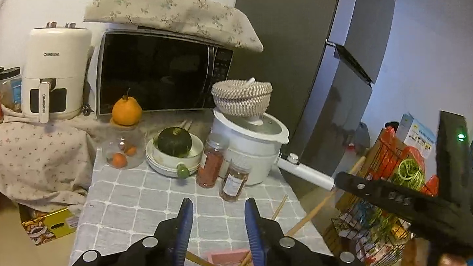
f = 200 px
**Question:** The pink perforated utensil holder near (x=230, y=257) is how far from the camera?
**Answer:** About 0.306 metres.

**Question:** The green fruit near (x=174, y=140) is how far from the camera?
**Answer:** About 0.562 metres.

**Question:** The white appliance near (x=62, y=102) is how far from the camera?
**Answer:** About 0.470 metres.

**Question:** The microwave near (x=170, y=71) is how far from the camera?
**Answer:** About 0.590 metres.

